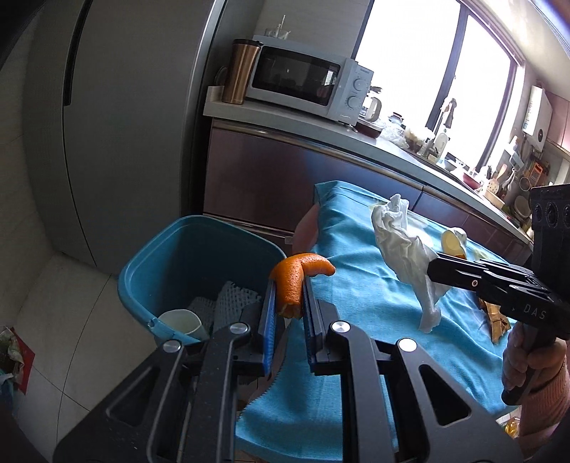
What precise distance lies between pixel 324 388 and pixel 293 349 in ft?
0.15

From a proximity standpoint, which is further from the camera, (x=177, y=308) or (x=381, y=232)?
(x=177, y=308)

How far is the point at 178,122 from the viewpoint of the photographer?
1.447 ft

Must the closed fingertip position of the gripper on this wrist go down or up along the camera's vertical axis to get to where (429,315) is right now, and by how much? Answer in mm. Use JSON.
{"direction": "down", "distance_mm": 24}

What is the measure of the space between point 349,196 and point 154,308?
406mm

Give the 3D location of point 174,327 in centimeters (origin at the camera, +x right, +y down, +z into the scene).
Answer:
(-17.9, 15.3, 28.9)

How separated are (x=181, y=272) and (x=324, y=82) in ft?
2.31

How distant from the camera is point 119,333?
0.63m

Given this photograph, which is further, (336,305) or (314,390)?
(336,305)

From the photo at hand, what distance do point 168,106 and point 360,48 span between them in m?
1.09

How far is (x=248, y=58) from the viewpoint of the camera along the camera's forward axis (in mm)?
463

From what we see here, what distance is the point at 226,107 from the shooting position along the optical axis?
506mm

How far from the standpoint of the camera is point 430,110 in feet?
3.44

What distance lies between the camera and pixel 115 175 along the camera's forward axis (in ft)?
1.64

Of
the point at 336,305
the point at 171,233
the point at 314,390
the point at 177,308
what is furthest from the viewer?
the point at 177,308

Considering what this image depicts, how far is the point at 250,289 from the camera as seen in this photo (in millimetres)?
367

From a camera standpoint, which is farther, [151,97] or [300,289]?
[151,97]

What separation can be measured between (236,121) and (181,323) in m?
0.51

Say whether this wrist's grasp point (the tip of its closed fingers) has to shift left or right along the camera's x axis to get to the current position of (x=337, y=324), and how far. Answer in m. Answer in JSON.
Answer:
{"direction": "right", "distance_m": 0.020}

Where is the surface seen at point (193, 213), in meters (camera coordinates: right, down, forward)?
(-0.329, -0.058, 0.718)

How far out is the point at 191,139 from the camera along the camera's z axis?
1.714 feet

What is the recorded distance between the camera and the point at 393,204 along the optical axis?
168 mm

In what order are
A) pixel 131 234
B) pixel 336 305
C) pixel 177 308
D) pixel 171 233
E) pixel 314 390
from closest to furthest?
pixel 314 390 → pixel 336 305 → pixel 171 233 → pixel 177 308 → pixel 131 234

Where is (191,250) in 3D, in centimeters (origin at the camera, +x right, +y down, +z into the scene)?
(-16.0, 3.4, 34.4)

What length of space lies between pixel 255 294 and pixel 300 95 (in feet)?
2.14

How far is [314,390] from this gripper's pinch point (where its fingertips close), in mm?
88

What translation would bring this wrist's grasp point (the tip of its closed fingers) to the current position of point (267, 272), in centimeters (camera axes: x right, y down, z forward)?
(-3.1, 3.1, 20.9)
